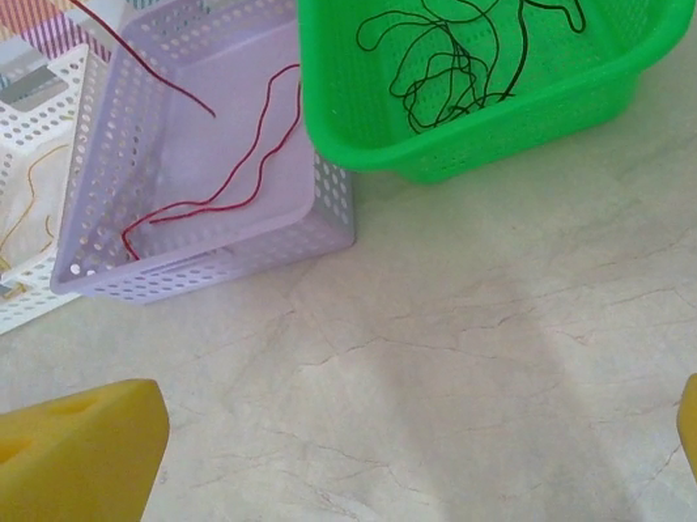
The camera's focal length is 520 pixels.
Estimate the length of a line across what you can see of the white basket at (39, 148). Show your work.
Actual span: about 30.2 cm
Edge pixels: (26, 321), (52, 62)
Span in pixels = sqrt((52 - 26)^2 + (321 - 62)^2) = 260 px
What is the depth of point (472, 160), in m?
0.383
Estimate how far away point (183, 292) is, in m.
0.470
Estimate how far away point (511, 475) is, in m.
0.309
